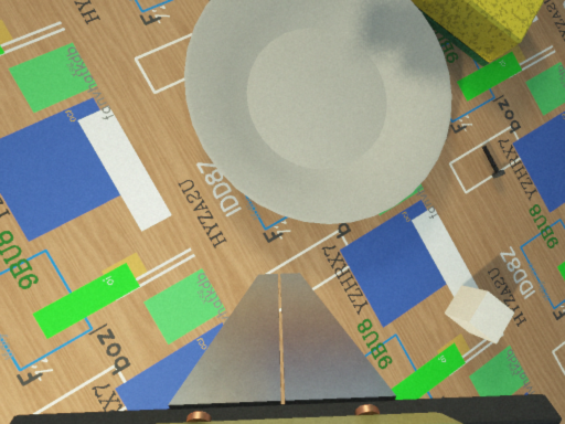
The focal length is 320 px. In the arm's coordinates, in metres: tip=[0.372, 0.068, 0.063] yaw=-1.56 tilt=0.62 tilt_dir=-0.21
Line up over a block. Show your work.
Block: pixel (479, 313)
Going straight down, the gripper lands at: (253, 257)
Error right in the image: about 0.164 m
Error up in the image: about -0.046 m
Image right, in the arm's axes = (cos(yaw), sin(yaw)) = (cos(-1.56), sin(-1.56)) = (0.011, -1.000)
Image up, in the arm's axes = (-sin(yaw), cos(yaw)) = (1.000, 0.011)
Move = error right * image right + error up * image up = 0.164 * (0.011, -1.000) + (-0.046) * (1.000, 0.011) = (-0.044, -0.165) m
Target = tip + move = (0.372, 0.068) + (-0.044, -0.165) = (0.328, -0.097) m
Distance to move = sqrt((-0.044)^2 + (-0.165)^2) = 0.171 m
Lined up to begin with (within 0.02 m)? 0.171 >= 0.02, so no
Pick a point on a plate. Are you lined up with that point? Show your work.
Plate: pixel (319, 102)
Going straight down, the gripper lands at: (253, 257)
Error right in the image: about 0.054 m
Error up in the image: about 0.119 m
Image right, in the arm's axes = (cos(yaw), sin(yaw)) = (cos(-1.56), sin(-1.56)) = (0.011, -1.000)
Image up, in the arm's axes = (-sin(yaw), cos(yaw)) = (1.000, 0.011)
Move = error right * image right + error up * image up = 0.054 * (0.011, -1.000) + 0.119 * (1.000, 0.011) = (0.120, -0.053) m
Target = tip + move = (0.372, 0.068) + (0.120, -0.053) = (0.492, 0.015) m
Distance to move = sqrt(0.120^2 + (-0.053)^2) = 0.131 m
Lined up (within 0.02 m)? 0.131 >= 0.02, so no
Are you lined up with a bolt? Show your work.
Bolt: pixel (492, 163)
Going straight down, the gripper lands at: (253, 257)
Error right in the image: about 0.204 m
Error up in the image: about 0.071 m
Image right, in the arm's axes = (cos(yaw), sin(yaw)) = (cos(-1.56), sin(-1.56)) = (0.011, -1.000)
Image up, in the arm's axes = (-sin(yaw), cos(yaw)) = (1.000, 0.011)
Move = error right * image right + error up * image up = 0.204 * (0.011, -1.000) + 0.071 * (1.000, 0.011) = (0.073, -0.203) m
Target = tip + move = (0.372, 0.068) + (0.073, -0.203) = (0.445, -0.135) m
Distance to move = sqrt(0.073^2 + (-0.203)^2) = 0.216 m
Lined up (within 0.02 m)? 0.216 >= 0.02, so no
